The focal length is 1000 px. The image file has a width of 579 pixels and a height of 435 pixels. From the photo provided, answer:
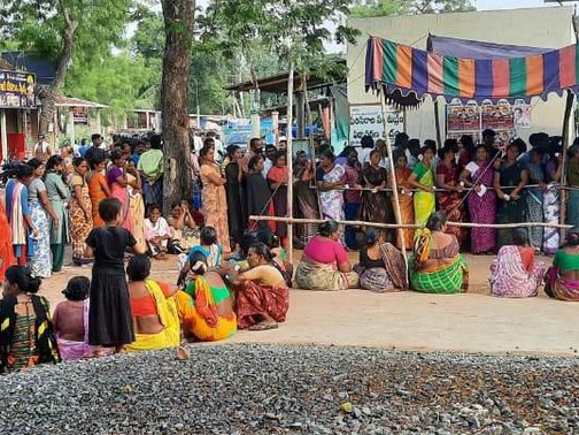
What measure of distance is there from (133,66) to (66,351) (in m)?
41.8

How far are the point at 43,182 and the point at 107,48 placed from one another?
915 inches

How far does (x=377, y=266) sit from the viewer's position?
407 inches

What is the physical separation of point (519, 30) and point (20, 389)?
46.3 feet

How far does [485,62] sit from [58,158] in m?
4.99

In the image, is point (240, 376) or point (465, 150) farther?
point (465, 150)

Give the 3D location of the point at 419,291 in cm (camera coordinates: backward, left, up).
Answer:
(-1024, -133, -76)

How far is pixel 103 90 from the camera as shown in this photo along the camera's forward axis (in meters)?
42.7

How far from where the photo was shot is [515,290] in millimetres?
9899

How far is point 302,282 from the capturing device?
10.3m

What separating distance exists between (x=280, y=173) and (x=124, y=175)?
2.11 metres

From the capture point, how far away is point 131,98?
47302 mm

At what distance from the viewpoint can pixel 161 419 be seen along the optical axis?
517 cm

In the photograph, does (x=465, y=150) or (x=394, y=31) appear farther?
(x=394, y=31)

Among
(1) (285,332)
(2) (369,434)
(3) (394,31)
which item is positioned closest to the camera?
(2) (369,434)

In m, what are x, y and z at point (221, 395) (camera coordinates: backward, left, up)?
(-5.62, 0.39, -1.00)

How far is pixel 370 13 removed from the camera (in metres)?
48.9

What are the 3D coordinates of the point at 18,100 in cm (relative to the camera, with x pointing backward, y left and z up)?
(-2730, 738, 318)

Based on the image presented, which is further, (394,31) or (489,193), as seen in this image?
(394,31)

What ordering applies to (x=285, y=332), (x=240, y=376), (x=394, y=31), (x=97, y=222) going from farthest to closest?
(x=394, y=31) → (x=97, y=222) → (x=285, y=332) → (x=240, y=376)

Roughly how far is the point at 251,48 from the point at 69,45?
1690 cm

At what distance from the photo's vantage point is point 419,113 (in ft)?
62.1

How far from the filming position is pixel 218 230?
13.0m
